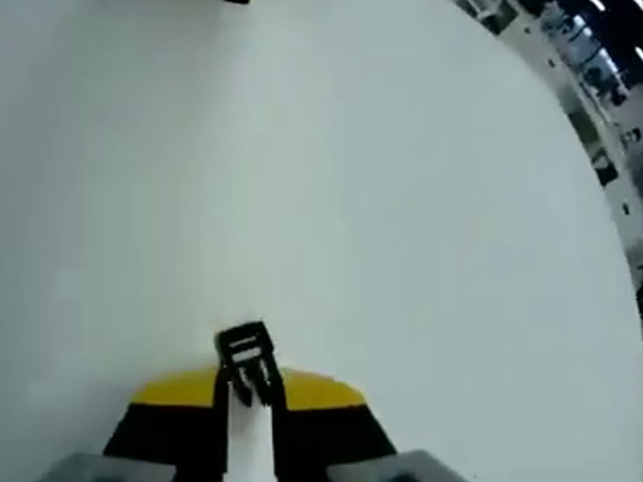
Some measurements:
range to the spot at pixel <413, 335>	19 centimetres.
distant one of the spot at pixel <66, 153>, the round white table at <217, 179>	The round white table at <217, 179>.
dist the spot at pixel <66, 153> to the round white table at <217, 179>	7 centimetres.
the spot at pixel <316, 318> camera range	16 centimetres.
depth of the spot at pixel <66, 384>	10 centimetres.
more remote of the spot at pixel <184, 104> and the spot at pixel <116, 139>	The spot at pixel <184, 104>.
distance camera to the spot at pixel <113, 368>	11 centimetres.
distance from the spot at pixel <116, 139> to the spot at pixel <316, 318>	12 centimetres.
